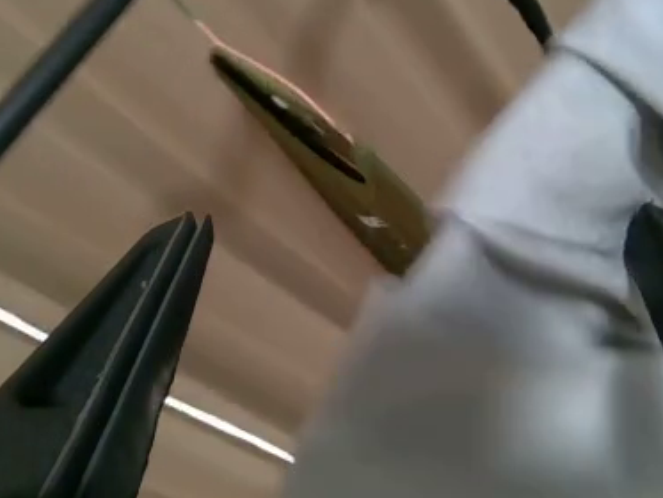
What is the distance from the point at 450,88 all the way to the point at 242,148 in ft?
1.18

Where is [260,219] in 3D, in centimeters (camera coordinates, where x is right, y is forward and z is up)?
(-8.6, 72.9, 3.7)

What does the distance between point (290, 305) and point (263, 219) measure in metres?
0.12

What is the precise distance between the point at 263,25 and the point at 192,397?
44.0 cm

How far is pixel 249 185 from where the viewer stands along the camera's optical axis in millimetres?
712

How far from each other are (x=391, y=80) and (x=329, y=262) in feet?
0.88

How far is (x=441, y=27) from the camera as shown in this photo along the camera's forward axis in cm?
84.5

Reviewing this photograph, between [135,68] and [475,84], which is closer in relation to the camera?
[135,68]

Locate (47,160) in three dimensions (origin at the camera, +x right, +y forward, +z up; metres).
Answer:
(-0.267, 0.567, 0.083)

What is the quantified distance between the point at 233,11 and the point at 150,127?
162 mm

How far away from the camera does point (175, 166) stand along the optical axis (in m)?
0.65

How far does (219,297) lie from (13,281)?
217 mm

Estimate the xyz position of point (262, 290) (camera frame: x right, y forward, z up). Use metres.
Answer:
(-0.085, 0.739, -0.052)

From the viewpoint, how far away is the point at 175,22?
0.62 m

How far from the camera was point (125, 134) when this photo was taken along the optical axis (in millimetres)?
609

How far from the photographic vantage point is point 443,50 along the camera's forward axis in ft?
2.81

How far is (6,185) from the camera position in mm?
551

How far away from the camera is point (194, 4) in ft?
2.07

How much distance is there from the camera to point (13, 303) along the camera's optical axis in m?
0.56

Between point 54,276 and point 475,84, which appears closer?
point 54,276
